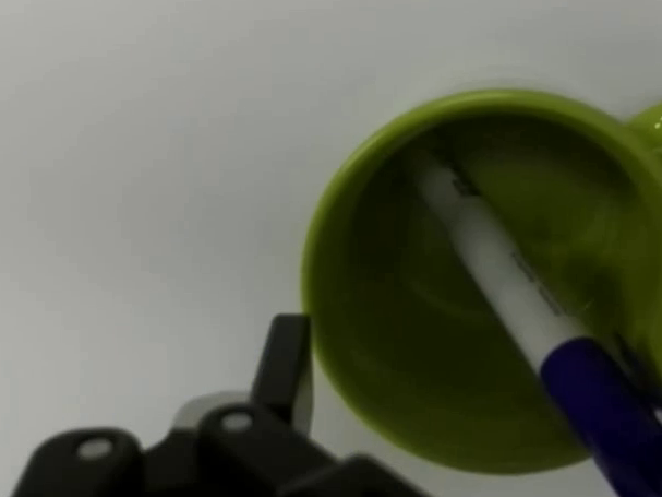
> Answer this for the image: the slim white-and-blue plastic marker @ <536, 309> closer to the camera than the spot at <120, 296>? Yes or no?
Yes.
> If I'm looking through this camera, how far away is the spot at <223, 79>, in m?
Approx. 0.264 meters.
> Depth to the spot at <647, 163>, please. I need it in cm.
Approx. 16.1 centimeters.
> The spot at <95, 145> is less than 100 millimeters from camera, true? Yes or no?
No.
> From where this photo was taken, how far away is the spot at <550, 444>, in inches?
Approx. 7.9 inches.
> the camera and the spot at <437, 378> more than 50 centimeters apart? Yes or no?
No.
